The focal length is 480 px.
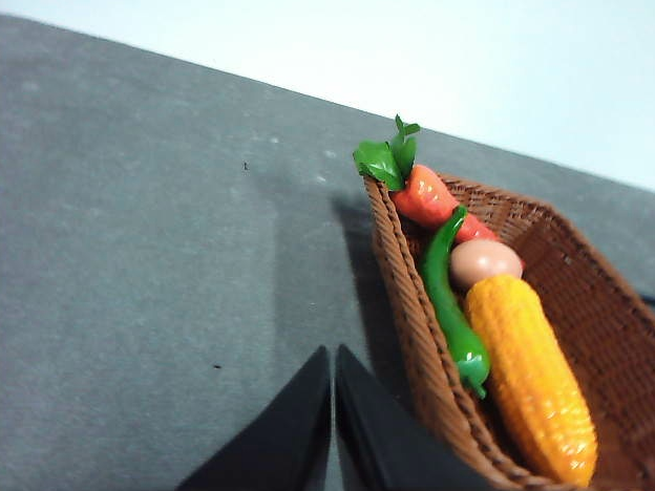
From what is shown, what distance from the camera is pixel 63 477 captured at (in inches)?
7.95

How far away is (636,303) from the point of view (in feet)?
1.115

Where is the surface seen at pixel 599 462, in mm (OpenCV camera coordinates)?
(161, 128, 281)

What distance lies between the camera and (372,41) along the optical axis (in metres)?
0.692

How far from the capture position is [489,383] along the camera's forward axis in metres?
0.278

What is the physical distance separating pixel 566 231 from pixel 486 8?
0.416 m

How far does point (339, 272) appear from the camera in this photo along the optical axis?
378 mm

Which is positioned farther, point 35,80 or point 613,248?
point 613,248

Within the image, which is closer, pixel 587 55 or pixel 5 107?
pixel 5 107

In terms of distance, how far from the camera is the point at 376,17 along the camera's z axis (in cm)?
67.3

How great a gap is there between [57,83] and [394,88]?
45.6 cm

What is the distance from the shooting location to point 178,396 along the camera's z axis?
24.9 cm

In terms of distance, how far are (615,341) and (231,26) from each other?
0.601m

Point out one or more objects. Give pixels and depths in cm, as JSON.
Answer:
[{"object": "corn", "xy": [534, 379], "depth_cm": 25.6}, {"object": "brown wicker basket", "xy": [409, 306], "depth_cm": 25.8}]

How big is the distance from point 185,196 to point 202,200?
0.014 metres

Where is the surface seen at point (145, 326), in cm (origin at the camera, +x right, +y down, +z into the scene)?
(-10.5, 4.7, 27.8)

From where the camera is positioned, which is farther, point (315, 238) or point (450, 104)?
point (450, 104)

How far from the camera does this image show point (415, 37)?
694 millimetres
